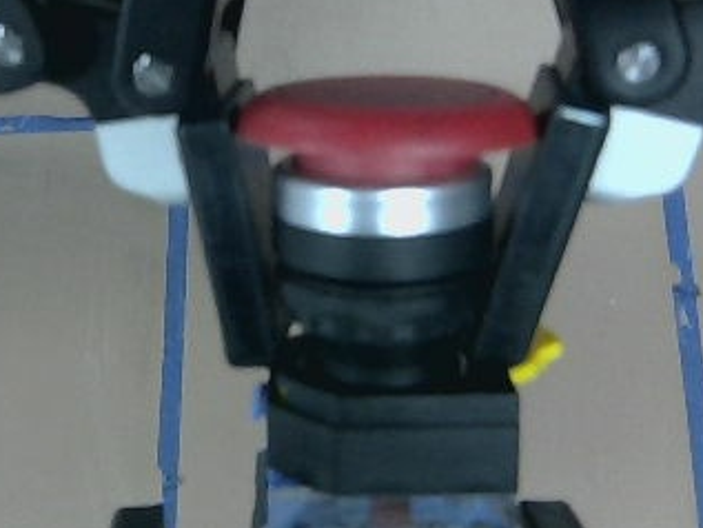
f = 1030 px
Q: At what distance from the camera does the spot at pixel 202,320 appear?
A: Approx. 48.0 cm
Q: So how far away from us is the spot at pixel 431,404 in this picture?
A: Approx. 16.1 cm
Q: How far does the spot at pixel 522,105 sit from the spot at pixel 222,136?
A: Approx. 4.4 cm
